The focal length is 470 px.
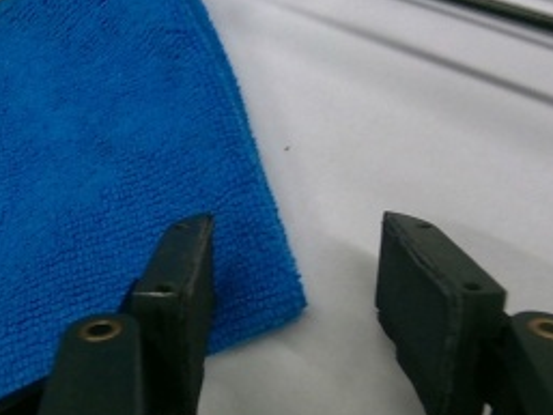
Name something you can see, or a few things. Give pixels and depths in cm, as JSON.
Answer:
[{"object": "blue cloth", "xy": [18, 196], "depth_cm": 13.7}, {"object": "bare white tabletop", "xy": [468, 123], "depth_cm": 13.6}]

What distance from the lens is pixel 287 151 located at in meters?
0.14

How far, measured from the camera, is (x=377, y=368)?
10.8 centimetres

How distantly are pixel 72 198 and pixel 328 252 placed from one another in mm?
72

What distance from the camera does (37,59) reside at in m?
0.17

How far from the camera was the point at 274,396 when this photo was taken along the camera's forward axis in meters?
0.11

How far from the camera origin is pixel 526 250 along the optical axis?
0.12 metres

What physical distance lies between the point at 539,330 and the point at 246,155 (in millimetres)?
78

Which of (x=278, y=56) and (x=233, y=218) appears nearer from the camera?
(x=233, y=218)

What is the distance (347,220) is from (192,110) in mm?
55

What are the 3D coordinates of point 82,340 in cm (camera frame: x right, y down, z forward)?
(-2.7, 1.9, 6.5)

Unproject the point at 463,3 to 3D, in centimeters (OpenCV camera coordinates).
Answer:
(6.2, -6.8, 15.8)

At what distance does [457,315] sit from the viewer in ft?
0.23

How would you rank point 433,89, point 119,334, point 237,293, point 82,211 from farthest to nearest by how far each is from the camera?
point 433,89, point 82,211, point 237,293, point 119,334

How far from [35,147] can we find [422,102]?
12.3 cm

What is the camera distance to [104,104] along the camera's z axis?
0.15m

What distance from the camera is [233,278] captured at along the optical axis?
0.330 feet

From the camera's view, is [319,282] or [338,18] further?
[338,18]
